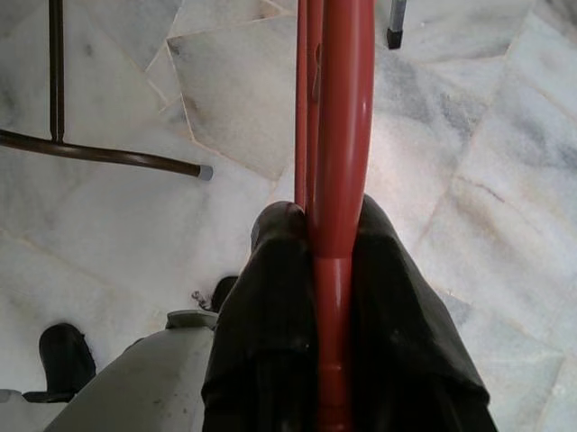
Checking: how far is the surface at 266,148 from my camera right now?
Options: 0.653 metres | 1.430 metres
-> 0.653 metres
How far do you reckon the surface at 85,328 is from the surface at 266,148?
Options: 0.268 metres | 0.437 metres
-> 0.437 metres
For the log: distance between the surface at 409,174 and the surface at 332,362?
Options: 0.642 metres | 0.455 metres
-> 0.642 metres
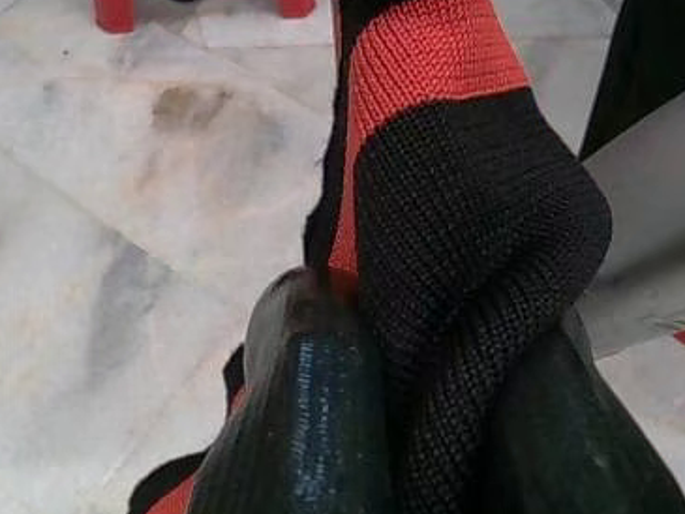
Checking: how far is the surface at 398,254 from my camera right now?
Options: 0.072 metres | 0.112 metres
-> 0.072 metres
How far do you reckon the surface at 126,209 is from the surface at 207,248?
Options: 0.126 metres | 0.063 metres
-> 0.126 metres
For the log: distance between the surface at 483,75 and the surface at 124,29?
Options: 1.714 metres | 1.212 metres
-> 1.212 metres
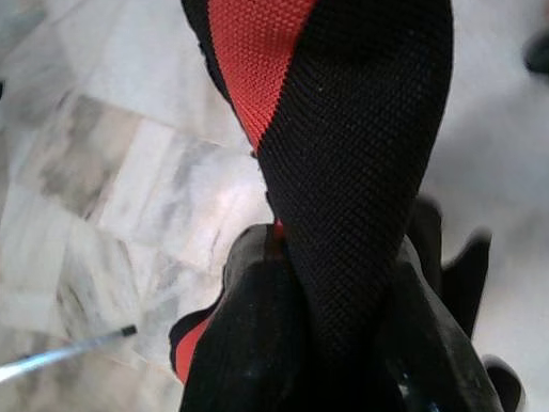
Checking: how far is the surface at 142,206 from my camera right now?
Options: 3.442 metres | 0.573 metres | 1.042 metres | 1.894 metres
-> 1.042 metres
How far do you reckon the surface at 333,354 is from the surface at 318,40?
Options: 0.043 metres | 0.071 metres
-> 0.043 metres
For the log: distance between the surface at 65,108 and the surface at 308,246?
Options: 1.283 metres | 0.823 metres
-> 1.283 metres
